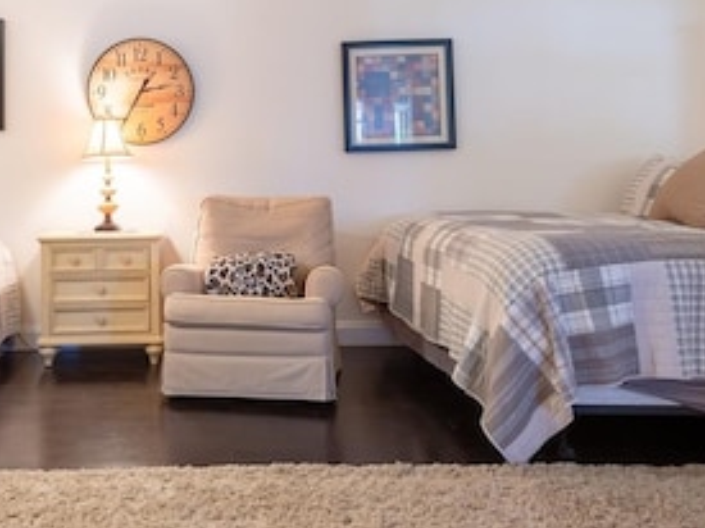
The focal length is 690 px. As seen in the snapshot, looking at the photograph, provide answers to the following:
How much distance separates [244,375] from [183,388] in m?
0.26

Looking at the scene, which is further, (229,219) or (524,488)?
(229,219)

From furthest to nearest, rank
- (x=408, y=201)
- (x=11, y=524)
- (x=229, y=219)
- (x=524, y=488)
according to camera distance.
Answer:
(x=408, y=201) → (x=229, y=219) → (x=524, y=488) → (x=11, y=524)

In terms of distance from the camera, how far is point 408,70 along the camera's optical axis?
13.1 feet

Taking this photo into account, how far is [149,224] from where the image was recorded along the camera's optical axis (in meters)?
3.77

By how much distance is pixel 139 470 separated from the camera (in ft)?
7.30

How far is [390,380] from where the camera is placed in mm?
3404

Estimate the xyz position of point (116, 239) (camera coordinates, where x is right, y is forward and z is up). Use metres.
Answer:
(-1.20, 3.36, 0.12)

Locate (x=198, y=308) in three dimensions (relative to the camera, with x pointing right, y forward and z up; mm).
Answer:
(-652, 2856, -182)

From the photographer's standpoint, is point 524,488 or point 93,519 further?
point 524,488

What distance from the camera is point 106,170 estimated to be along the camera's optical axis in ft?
11.8

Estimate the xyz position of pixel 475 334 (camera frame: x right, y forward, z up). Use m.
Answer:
(0.39, 2.56, -0.22)

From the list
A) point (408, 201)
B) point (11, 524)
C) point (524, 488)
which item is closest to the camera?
point (11, 524)

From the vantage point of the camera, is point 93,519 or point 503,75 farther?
point 503,75

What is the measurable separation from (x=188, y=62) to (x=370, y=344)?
1904mm

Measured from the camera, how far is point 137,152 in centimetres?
371

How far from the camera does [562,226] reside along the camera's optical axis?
9.82 feet

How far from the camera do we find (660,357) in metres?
2.61

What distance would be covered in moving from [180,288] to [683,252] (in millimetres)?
1889

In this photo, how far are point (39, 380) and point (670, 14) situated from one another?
4.00m

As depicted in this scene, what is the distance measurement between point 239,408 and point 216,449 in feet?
1.36

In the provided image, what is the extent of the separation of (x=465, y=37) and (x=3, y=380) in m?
3.10

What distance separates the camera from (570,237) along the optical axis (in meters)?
2.60
